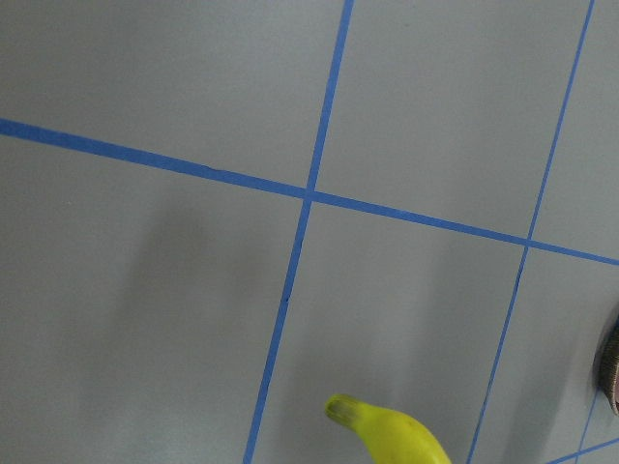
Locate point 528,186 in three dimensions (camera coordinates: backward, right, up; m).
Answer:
(-0.619, 0.302, 0.066)

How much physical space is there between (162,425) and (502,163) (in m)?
0.49

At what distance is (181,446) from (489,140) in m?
0.48

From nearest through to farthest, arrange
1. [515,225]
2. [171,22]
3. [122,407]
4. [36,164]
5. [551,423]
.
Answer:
1. [36,164]
2. [171,22]
3. [122,407]
4. [515,225]
5. [551,423]

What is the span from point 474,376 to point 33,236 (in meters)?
0.57

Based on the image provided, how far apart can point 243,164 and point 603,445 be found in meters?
1.06

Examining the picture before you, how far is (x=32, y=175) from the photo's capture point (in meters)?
0.30

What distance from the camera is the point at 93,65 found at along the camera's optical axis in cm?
30.3

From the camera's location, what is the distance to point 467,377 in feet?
2.06

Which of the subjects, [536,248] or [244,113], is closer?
[244,113]

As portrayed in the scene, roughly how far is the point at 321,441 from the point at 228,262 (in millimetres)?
243

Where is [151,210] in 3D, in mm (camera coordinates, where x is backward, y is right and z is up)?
(-343, -121, 18)

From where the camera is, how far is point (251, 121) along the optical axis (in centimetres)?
37.5

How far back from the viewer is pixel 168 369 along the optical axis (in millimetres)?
376

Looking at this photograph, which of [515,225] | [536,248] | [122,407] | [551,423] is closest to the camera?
[122,407]

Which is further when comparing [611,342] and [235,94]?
[611,342]

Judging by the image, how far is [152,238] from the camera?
13.70 inches

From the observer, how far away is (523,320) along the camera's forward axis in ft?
2.24

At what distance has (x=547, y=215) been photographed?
663mm

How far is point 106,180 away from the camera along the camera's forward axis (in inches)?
12.68

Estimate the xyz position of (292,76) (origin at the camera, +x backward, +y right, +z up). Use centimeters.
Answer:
(-38.8, -1.5, 13.6)

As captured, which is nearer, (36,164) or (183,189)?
(36,164)

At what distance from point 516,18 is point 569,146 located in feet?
0.72
